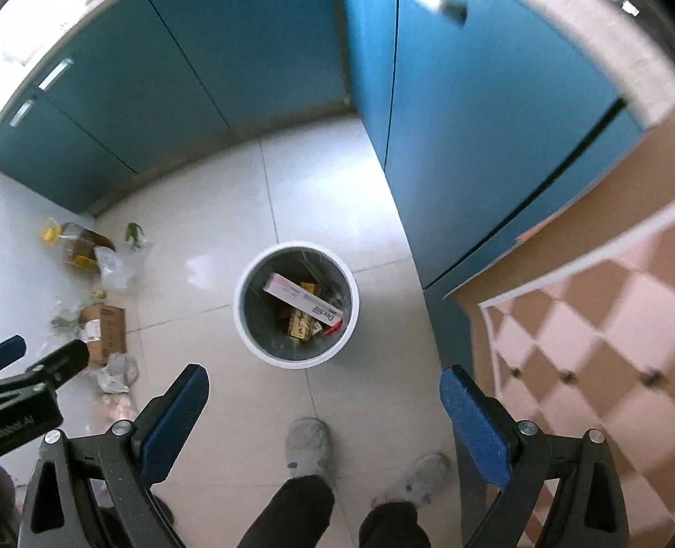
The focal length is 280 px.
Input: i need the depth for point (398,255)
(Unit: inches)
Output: Approximately 31.2 inches
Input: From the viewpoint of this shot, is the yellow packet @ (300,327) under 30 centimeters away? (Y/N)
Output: N
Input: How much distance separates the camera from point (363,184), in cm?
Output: Approximately 84.8 centimeters
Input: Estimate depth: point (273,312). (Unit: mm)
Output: Approximately 666 millimeters
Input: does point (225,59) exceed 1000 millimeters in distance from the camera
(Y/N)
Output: N
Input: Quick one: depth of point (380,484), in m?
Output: Approximately 0.653 meters
